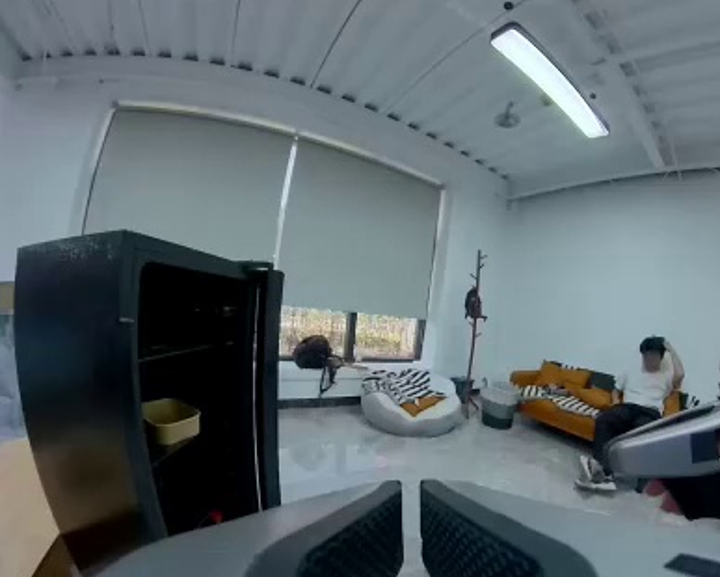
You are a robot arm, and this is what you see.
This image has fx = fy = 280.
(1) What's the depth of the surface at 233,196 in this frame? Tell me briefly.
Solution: The surface at 233,196 lies at roughly 8.1 feet from the camera.
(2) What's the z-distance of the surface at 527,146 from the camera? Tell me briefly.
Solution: In this image, the depth of the surface at 527,146 is roughly 9.0 feet.
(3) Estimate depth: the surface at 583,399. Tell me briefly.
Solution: From the lens, the surface at 583,399 is about 6.4 feet away.
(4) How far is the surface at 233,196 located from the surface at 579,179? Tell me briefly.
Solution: Straight-line distance, the surface at 233,196 to the surface at 579,179: 12.0 feet.
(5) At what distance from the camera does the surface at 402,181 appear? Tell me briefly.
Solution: Looking through the camera, the surface at 402,181 is about 10.4 feet away.
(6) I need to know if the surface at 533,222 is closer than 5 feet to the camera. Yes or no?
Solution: No.
